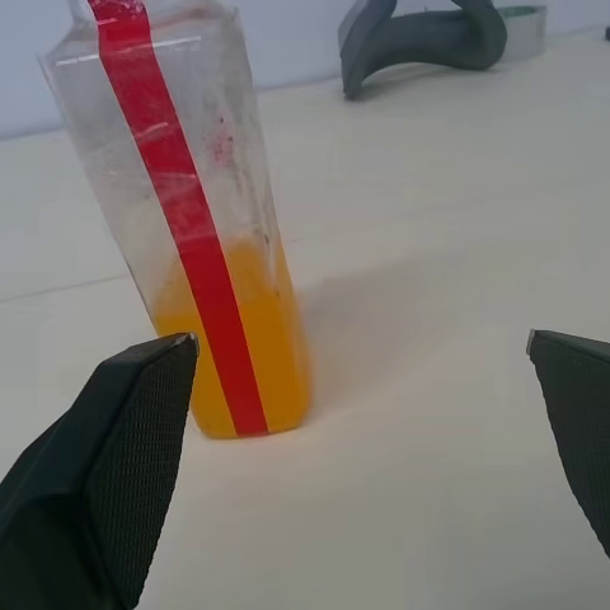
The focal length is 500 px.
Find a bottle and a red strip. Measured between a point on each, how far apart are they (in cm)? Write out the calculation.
Bottle: at (149, 79), depth: about 11.6 cm
Red strip: at (126, 47), depth: about 11.2 cm
Difference across the image: about 0.7 cm
Depth difference = 11.6 - 11.2 = 0.4 cm
Total distance = sqrt(difference across the image^2 + depth difference^2) = sqrt(0.7^2 + 0.4^2) = 0.8 cm
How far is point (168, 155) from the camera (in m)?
0.126
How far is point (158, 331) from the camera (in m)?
0.158
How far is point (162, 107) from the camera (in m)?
0.120
